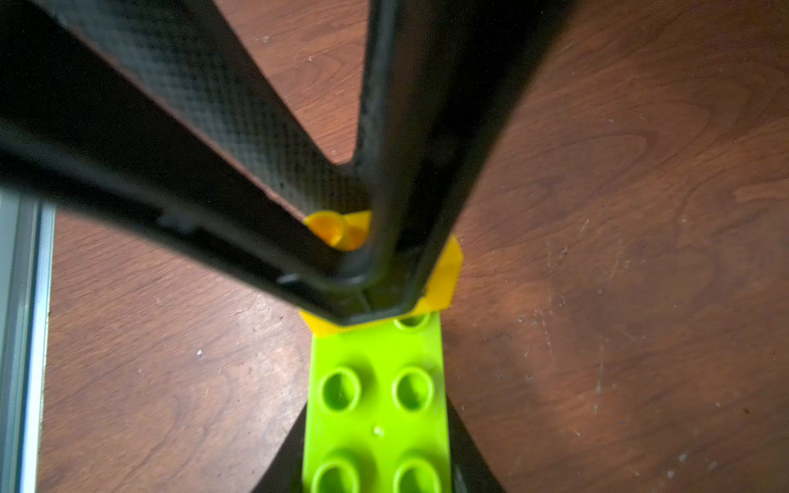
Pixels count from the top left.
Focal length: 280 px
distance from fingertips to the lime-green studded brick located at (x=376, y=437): 3.4 centimetres.
